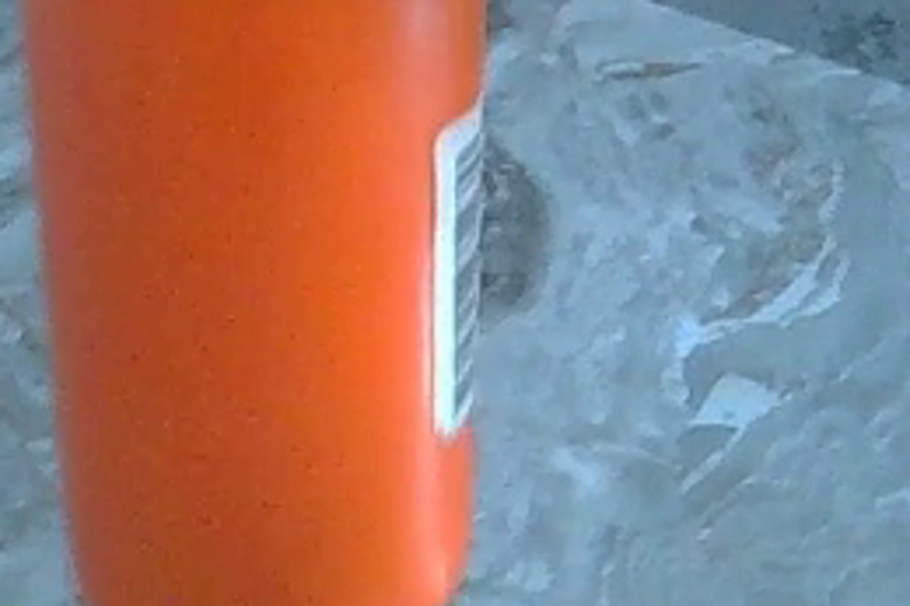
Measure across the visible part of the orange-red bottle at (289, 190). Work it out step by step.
Actual size ≈ 4.9 cm
Edges: (39, 207), (479, 178)
Size in pixels = sqrt((479 - 39)^2 + (207 - 178)^2) = 441 px
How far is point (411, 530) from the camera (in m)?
0.161
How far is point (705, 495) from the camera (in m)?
0.453
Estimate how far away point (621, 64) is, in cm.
62.4
